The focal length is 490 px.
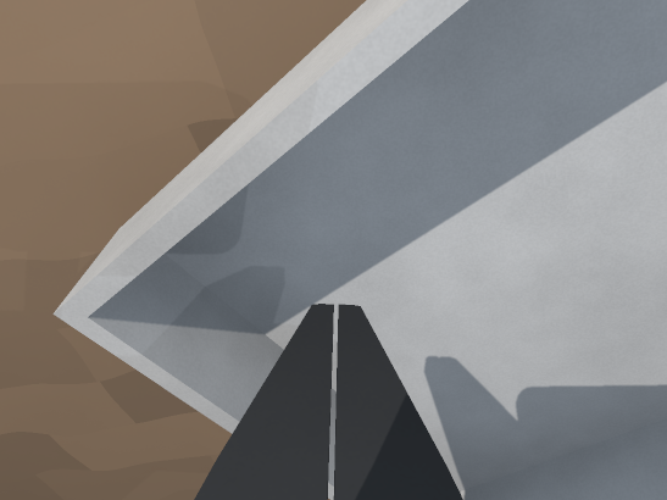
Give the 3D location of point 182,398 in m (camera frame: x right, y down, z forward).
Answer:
(-0.044, 0.043, 0.143)

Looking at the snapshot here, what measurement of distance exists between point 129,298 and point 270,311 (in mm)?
49

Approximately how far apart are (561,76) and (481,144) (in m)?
0.025

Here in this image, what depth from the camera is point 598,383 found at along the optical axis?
0.599 feet

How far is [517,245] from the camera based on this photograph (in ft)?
0.491

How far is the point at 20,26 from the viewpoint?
0.406ft

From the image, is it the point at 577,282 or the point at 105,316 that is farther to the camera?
the point at 577,282

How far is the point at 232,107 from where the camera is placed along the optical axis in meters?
0.133

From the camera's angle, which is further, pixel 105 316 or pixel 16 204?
pixel 16 204

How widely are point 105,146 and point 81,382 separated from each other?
114 mm

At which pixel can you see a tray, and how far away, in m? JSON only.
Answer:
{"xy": [472, 232], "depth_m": 0.148}

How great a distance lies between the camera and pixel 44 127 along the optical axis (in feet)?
0.458

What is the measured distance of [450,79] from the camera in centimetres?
12.2

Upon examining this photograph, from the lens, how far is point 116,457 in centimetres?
23.8

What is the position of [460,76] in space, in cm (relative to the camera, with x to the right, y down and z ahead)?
(3.2, -4.3, 12.2)

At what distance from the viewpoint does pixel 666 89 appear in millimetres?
121

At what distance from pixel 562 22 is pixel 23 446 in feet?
0.922
